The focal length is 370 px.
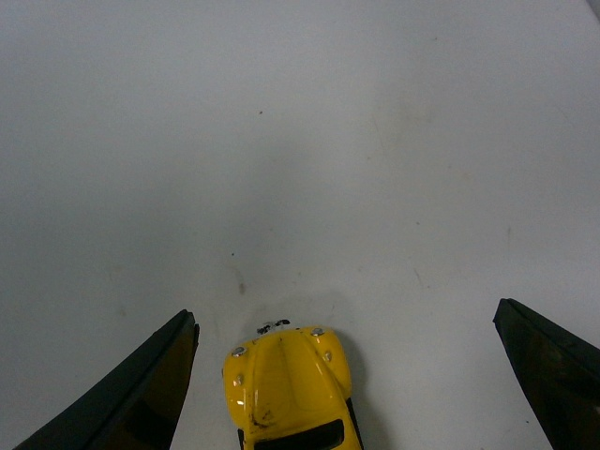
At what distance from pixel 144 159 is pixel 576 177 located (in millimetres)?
237

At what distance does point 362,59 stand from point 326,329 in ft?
0.548

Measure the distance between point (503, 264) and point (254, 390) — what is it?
0.136 metres

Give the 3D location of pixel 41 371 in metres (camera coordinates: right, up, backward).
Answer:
(-0.108, -0.059, -0.154)

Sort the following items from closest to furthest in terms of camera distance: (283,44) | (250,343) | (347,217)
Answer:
(250,343) → (347,217) → (283,44)

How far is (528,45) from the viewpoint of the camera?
0.800 ft

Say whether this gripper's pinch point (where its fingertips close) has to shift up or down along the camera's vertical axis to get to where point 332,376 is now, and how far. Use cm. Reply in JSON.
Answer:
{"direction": "down", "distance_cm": 3.2}

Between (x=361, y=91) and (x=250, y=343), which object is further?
(x=361, y=91)

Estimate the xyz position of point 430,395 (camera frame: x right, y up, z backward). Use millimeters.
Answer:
(57, -72, -162)

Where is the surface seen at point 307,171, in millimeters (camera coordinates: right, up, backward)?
(4, 31, -197)

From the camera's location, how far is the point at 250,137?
7.97 inches

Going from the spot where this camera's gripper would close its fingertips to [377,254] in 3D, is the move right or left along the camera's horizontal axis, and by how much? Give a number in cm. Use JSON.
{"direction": "right", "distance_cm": 3.0}

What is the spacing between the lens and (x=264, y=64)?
222 mm

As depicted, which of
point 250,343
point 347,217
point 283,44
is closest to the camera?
point 250,343

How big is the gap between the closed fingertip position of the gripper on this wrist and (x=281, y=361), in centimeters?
5.0

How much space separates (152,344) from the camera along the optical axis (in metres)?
0.083

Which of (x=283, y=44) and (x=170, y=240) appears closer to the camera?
(x=170, y=240)

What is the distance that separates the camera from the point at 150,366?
0.076 metres

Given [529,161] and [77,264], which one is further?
[529,161]

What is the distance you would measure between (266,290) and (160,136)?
0.333 feet

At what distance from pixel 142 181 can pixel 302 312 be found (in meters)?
0.104

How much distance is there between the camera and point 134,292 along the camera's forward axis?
168 mm

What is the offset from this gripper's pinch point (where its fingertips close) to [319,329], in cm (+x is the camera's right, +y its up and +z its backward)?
(0.0, -1.8, -5.1)

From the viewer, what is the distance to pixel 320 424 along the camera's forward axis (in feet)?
0.425

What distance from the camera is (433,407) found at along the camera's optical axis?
0.160 metres

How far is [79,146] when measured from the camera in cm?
19.5

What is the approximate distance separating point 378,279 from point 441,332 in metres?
0.037
